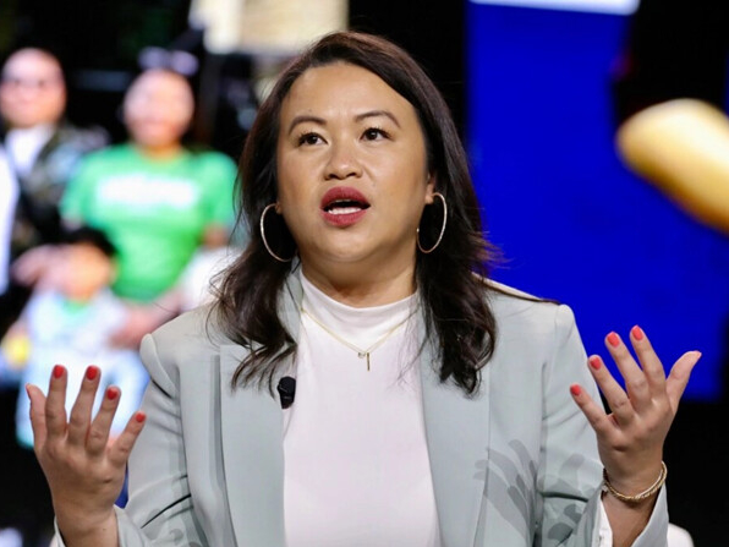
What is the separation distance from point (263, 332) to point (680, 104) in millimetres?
3657

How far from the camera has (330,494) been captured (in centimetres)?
360

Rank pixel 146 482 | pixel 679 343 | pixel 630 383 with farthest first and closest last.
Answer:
pixel 679 343
pixel 146 482
pixel 630 383

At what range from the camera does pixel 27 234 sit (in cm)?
777

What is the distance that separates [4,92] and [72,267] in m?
0.62

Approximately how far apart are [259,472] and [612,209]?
13.4 feet

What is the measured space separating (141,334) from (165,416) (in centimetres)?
402

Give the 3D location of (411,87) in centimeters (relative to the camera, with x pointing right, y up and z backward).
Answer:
(8, 30, -385)

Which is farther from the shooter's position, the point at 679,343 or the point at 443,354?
the point at 679,343

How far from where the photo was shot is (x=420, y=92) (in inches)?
152

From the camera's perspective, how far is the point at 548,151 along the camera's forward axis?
297 inches

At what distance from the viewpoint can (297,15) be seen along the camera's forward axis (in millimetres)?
7699

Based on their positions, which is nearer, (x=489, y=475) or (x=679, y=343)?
(x=489, y=475)

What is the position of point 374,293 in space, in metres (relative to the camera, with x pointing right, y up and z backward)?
(0.02, -0.03, -3.94)

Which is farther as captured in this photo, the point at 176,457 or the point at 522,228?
the point at 522,228

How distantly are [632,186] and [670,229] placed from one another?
0.18m

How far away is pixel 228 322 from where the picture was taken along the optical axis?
154 inches

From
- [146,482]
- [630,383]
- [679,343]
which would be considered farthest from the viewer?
[679,343]

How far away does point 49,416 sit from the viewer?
10.0ft

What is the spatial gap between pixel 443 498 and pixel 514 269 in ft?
13.0

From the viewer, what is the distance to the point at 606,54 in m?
7.50

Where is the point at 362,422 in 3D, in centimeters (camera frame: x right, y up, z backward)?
(0, -24, -372)

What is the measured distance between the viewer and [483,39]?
7512 mm
